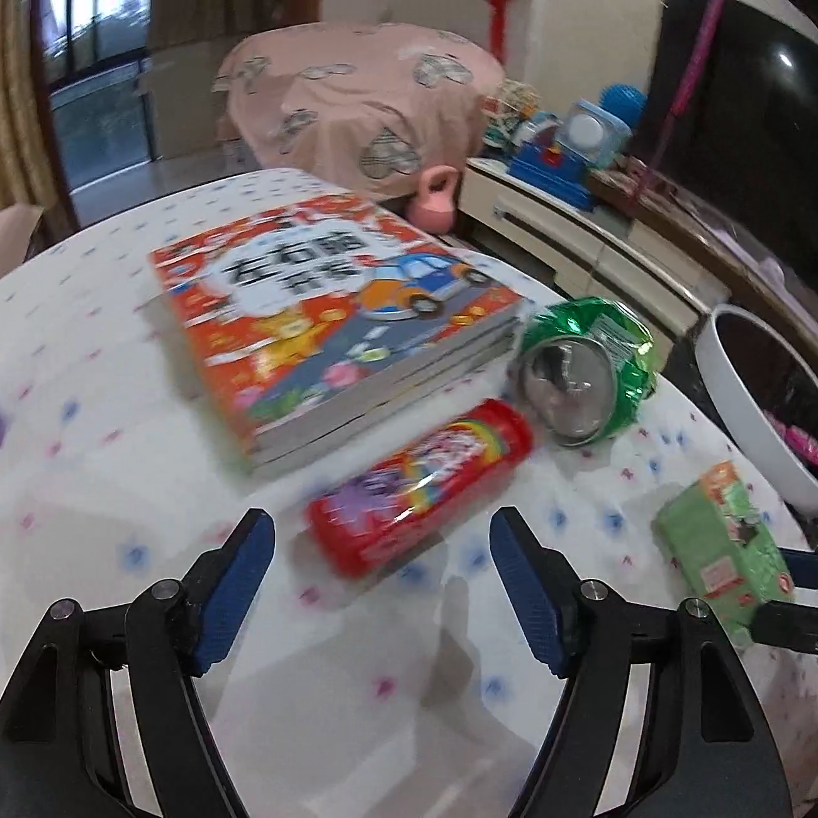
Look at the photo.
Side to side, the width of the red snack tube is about 3 cm.
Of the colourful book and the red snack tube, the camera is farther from the colourful book.
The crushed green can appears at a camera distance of 15 cm.
